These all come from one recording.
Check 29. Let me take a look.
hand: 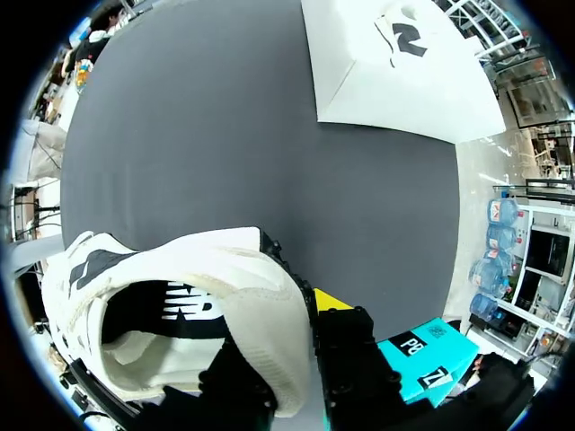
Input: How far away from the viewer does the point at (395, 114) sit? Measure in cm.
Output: roughly 24.4 cm
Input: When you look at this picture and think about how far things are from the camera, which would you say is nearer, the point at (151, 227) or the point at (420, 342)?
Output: the point at (151, 227)
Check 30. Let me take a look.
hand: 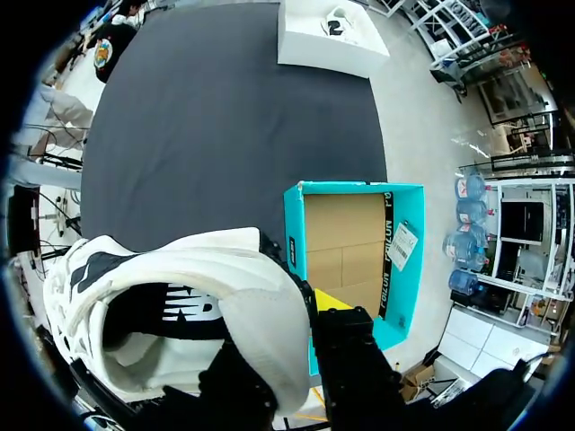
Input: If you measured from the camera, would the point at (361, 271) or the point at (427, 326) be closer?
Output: the point at (361, 271)
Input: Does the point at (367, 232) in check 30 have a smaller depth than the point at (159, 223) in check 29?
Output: no
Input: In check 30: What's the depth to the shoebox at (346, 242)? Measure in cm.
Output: roughly 47.4 cm
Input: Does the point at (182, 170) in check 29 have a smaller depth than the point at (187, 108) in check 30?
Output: yes
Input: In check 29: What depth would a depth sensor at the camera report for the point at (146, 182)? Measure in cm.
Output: roughly 21.2 cm
